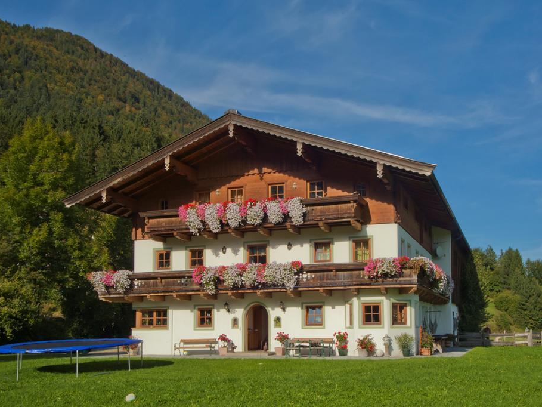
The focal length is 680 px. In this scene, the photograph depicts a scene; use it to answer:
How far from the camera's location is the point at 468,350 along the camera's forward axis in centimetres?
2978

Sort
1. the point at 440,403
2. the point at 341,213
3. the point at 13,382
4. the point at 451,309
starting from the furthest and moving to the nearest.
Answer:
1. the point at 451,309
2. the point at 341,213
3. the point at 13,382
4. the point at 440,403

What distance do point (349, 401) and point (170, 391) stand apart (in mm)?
3988

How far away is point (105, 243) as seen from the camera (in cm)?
4146

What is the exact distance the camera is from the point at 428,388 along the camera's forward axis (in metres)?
14.3

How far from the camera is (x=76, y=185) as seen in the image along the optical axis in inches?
1536

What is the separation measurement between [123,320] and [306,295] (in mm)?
18381

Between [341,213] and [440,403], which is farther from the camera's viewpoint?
[341,213]

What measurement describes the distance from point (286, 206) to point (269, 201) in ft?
2.82

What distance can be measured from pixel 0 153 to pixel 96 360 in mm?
55402

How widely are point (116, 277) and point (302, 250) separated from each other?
789cm

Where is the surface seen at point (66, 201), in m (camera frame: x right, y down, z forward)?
(-8.74, -0.09, 29.01)

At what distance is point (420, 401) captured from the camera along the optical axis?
1307 centimetres

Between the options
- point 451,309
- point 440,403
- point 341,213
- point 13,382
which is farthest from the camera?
point 451,309

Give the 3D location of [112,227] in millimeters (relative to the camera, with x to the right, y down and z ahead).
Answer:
(-9769, 1456, 41991)

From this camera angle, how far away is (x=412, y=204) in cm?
3036

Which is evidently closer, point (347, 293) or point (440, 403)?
point (440, 403)

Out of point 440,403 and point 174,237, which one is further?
point 174,237

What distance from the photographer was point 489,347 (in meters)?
30.4

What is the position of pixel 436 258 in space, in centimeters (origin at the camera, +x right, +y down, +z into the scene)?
(894, 295, 3688)

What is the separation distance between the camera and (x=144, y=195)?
3046cm

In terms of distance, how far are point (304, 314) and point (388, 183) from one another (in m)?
6.07

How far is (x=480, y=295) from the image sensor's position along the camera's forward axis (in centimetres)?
4341
